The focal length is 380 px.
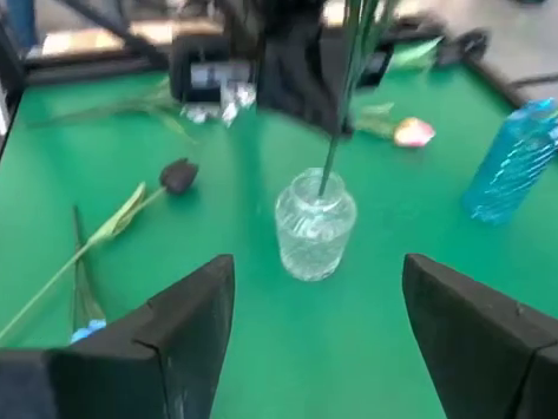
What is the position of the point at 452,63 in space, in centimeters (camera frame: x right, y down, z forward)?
(29.5, -24.9, 64.4)

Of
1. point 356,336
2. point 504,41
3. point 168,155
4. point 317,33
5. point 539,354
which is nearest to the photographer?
point 539,354

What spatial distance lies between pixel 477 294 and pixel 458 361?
0.047 feet

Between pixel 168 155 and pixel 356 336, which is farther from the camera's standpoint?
pixel 168 155

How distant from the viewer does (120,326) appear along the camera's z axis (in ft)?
0.215

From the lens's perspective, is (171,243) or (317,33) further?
(171,243)

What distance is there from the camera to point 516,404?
6.1 centimetres

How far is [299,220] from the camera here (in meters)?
0.331

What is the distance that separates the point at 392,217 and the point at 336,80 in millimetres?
211

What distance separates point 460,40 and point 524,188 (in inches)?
15.06

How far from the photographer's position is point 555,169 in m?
0.481

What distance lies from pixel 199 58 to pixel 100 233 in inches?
9.14

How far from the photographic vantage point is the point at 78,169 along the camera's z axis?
0.486 m

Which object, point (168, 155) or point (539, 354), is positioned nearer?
point (539, 354)

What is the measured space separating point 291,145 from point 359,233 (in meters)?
0.162

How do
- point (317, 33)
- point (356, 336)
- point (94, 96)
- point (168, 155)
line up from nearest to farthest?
1. point (317, 33)
2. point (356, 336)
3. point (168, 155)
4. point (94, 96)

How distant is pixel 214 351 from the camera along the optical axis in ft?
0.234

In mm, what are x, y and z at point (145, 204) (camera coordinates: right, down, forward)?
(-153, -6, 442)

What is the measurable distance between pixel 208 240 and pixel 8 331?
0.646 ft

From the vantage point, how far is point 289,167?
1.599 ft

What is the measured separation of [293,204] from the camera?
0.334 meters

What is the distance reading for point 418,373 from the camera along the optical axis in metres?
0.322

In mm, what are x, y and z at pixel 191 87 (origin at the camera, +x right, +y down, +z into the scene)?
(-65, -91, 286)
